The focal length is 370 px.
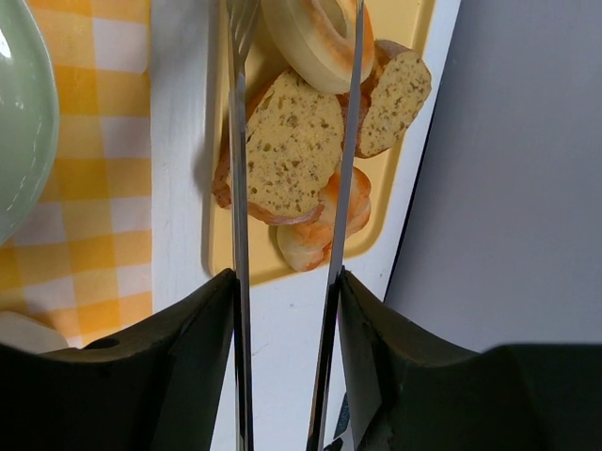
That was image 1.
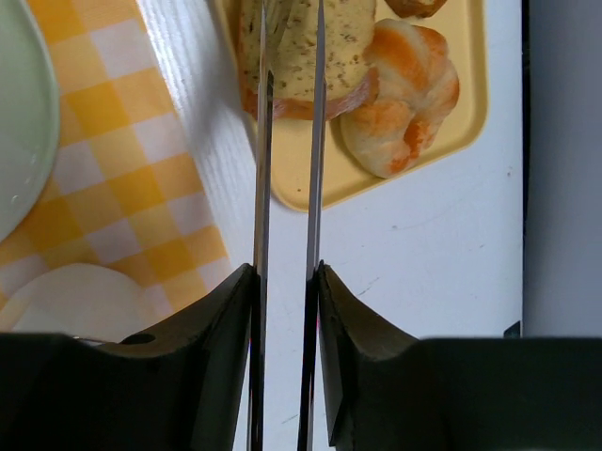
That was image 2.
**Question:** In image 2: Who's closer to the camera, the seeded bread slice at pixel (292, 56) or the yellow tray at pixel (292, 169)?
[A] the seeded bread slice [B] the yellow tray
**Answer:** [A] the seeded bread slice

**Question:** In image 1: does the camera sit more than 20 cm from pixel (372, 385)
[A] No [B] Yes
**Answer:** [A] No

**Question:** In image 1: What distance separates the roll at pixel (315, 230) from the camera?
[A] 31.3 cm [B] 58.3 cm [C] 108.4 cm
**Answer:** [A] 31.3 cm

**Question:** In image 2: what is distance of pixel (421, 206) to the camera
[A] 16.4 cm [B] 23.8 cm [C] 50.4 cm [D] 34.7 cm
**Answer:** [D] 34.7 cm

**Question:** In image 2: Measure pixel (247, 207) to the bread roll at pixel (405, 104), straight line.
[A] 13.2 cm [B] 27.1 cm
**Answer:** [A] 13.2 cm

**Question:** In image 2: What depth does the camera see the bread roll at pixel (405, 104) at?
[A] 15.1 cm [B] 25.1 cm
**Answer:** [B] 25.1 cm

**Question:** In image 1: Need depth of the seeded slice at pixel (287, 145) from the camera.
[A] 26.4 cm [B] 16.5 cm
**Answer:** [A] 26.4 cm

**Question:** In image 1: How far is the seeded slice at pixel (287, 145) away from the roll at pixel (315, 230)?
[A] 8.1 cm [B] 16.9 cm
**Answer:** [A] 8.1 cm

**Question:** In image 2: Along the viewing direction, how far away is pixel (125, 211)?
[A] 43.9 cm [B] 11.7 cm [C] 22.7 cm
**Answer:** [C] 22.7 cm

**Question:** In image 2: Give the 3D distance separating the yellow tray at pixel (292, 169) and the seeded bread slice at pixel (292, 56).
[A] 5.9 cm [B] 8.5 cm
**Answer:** [B] 8.5 cm

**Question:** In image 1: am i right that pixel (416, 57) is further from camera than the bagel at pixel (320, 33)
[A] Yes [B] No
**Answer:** [A] Yes

